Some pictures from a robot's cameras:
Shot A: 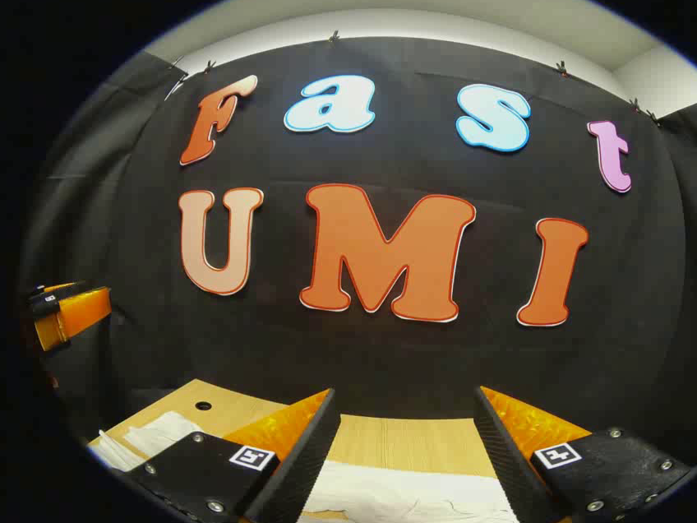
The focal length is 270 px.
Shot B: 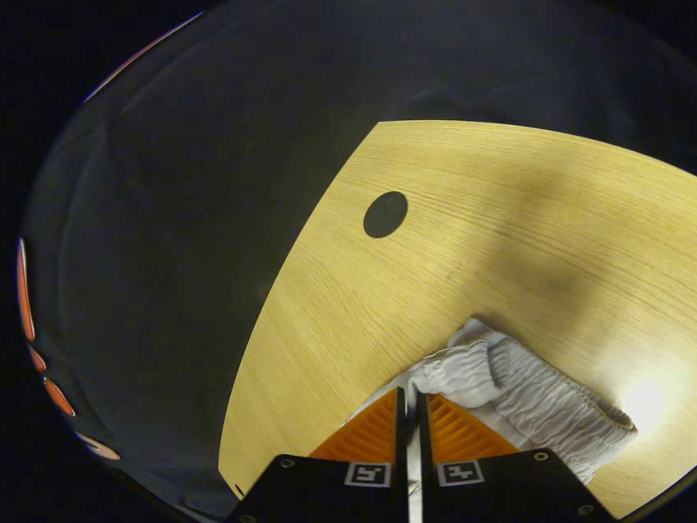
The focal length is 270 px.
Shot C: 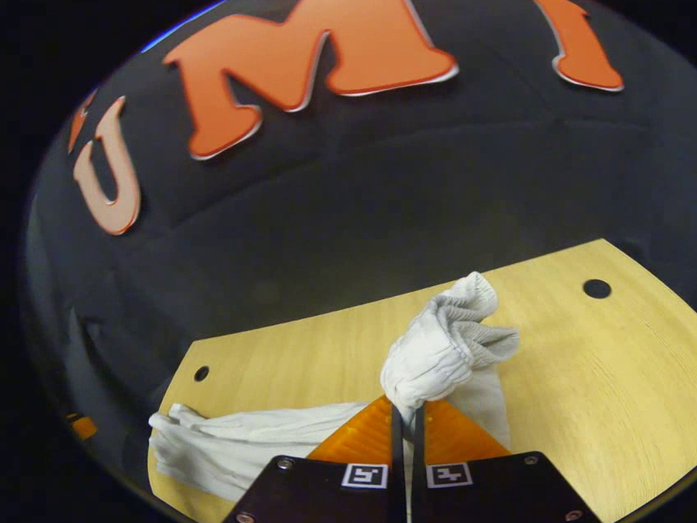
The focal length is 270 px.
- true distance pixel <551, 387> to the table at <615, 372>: 7.4 centimeters
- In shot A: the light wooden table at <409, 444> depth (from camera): 50.1 centimeters
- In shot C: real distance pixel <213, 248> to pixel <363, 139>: 30.1 centimeters
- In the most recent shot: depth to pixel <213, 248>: 40.4 centimeters
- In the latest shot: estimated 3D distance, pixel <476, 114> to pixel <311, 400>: 44.8 centimeters
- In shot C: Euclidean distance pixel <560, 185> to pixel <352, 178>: 31.7 centimeters
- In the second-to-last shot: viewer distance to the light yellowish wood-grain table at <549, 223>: 14.3 centimeters
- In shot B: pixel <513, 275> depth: 15.2 centimeters
